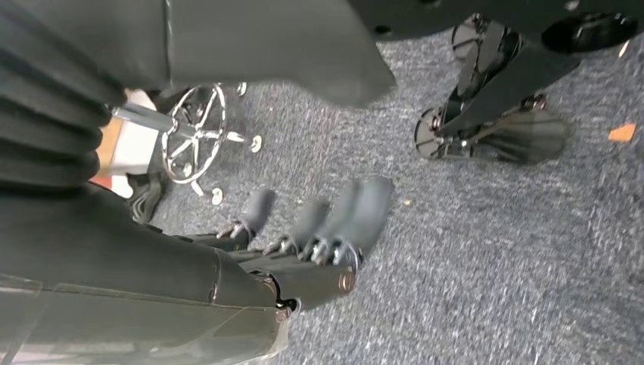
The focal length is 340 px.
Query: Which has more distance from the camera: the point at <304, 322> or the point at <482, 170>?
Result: The point at <304, 322>
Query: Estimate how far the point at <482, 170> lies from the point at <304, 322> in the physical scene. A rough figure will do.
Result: 556 mm
